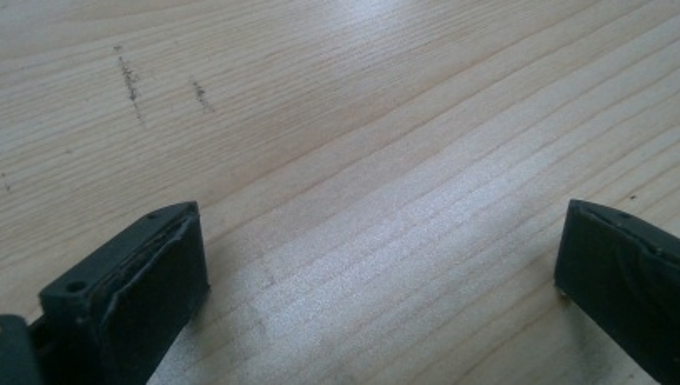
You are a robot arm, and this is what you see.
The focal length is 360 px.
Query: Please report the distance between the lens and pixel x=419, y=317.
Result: Roughly 93 millimetres.
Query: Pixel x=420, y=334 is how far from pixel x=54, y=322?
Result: Roughly 75 millimetres.
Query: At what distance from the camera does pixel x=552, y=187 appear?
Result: Roughly 109 millimetres.
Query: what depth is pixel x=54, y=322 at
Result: Roughly 52 millimetres.
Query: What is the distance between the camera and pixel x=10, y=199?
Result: Roughly 110 millimetres.
